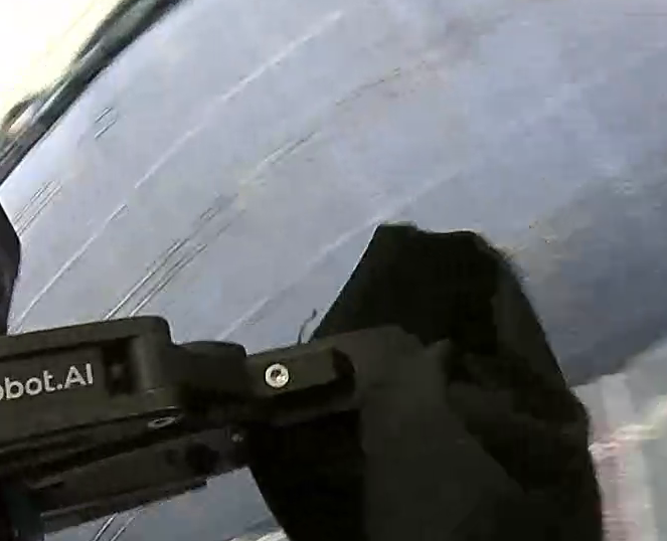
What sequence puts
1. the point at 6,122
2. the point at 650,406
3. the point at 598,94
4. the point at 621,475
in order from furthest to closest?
the point at 6,122 > the point at 598,94 > the point at 650,406 > the point at 621,475

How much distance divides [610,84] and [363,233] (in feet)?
0.693

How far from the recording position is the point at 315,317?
19.10 inches

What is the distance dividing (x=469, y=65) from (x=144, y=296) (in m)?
0.332

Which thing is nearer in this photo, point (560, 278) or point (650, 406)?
point (650, 406)

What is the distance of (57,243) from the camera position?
0.579 metres

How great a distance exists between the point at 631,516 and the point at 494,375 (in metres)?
0.185

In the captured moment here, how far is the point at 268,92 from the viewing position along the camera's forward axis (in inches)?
19.28

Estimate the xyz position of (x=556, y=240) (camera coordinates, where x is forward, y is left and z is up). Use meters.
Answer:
(0.416, -0.153, 0.026)

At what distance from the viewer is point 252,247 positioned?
1.645 feet

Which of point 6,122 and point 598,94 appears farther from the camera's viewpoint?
point 6,122

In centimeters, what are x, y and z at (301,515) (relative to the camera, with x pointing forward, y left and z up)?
(12.6, 0.7, -5.2)

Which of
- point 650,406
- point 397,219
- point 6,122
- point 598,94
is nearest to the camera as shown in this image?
point 650,406

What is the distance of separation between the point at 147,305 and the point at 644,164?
1.374ft

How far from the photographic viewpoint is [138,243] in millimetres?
541

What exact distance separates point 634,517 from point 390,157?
0.300m

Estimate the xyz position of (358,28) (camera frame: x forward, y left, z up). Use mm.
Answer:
(461, -15, 192)

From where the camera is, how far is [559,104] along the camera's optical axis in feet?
1.338

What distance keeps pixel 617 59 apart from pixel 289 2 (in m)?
0.256

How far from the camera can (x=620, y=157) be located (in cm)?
39.4

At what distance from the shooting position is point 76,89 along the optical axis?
58.9cm

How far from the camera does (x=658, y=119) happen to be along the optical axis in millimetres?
382

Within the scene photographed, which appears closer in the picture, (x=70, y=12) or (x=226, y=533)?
(x=226, y=533)
